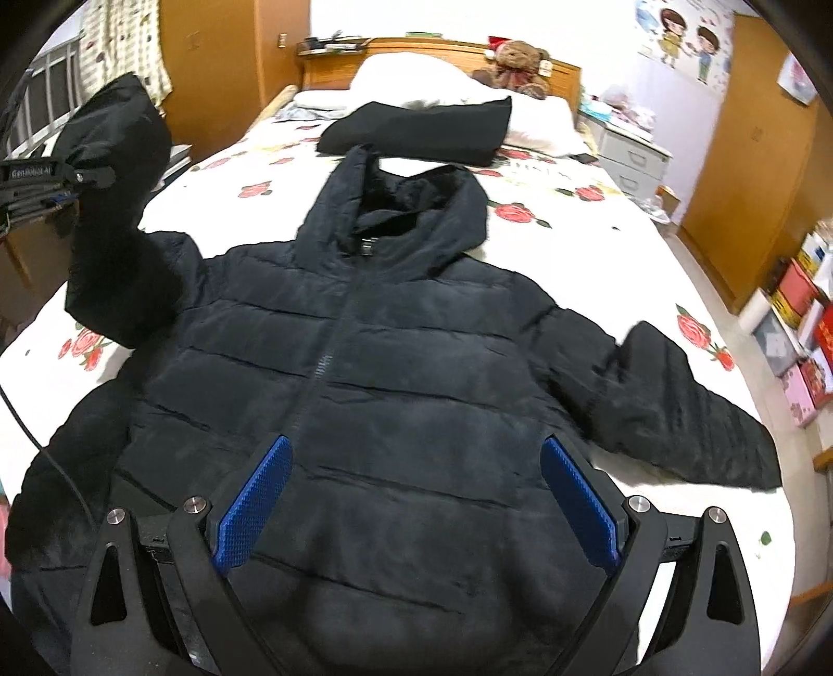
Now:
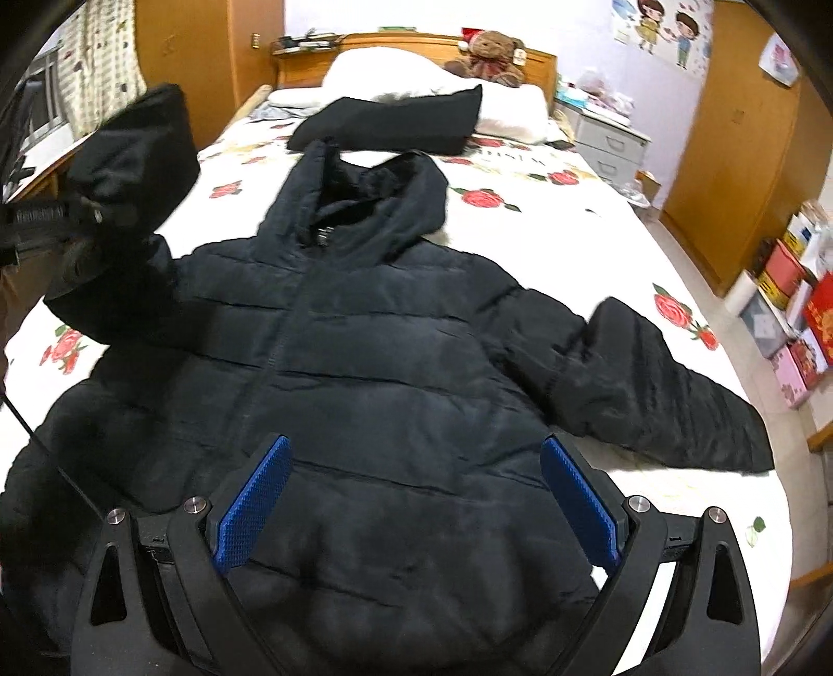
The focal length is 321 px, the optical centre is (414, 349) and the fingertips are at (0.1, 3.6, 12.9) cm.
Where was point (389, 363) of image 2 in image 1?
[440, 379]
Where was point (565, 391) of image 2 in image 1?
[604, 411]
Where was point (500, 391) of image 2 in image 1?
[545, 410]
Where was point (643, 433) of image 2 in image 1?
[669, 451]
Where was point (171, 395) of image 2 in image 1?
[213, 403]
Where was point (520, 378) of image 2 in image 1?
[563, 398]
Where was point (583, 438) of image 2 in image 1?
[615, 454]
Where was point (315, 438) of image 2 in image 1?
[368, 451]
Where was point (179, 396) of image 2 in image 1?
[222, 404]
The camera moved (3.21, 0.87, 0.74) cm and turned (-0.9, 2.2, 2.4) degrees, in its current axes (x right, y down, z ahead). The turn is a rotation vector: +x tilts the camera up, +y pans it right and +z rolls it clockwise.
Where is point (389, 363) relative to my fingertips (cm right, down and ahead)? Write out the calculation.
Match in image 1: (440, 379)
Lens distortion: small
Without the rotation = (440, 379) rotated by (0.9, -2.2, -2.4) degrees = (429, 373)
Parallax in x = 429 - 389 = 40 px
Pixels from centre = 429 - 414 = 15 px
Depth = (focal length * move right - pixels from centre * move ahead) / parallax = (321 * 3.21 - 15 * 0.74) / 40 = (1030.41 - 11.1) / 40 = 1019.31 / 40 = 25.5 cm
Right of the camera = (x - centre x) * depth / focal length = (389 - 414) * 25.5 / 321 = -2.0 cm
Down from the camera = (y - centre y) * depth / focal length = (363 - 349) * 25.5 / 321 = 1.1 cm
From the fingertips = (right, down, depth) - fingertips = (-2.0, 1.1, 25.5) - (0.1, 3.6, 12.9) = (-2.1, -2.5, 12.6) cm
Is that point where the fingertips would close? no
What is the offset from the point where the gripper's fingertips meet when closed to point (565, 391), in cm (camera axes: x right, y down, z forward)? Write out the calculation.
Match in image 1: (604, 411)
Lens distortion: too large to triangulate
Estimated depth ~ 22.3 cm
Right of the camera ~ 11.4 cm
Down from the camera ~ 3.2 cm
From the fingertips = (right, down, depth) - fingertips = (11.4, 3.2, 22.3) - (0.1, 3.6, 12.9) = (11.3, -0.4, 9.4) cm
Is that point where the fingertips would close? no
